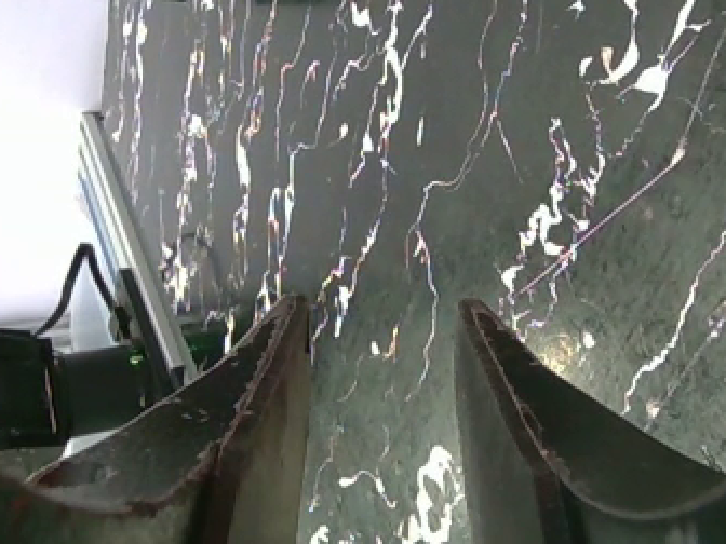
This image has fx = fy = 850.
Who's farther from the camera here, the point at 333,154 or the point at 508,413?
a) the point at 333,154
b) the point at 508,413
a) the point at 333,154
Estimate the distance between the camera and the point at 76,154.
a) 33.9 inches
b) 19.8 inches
a) 33.9 inches
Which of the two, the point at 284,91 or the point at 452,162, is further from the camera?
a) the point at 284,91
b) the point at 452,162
a) the point at 284,91
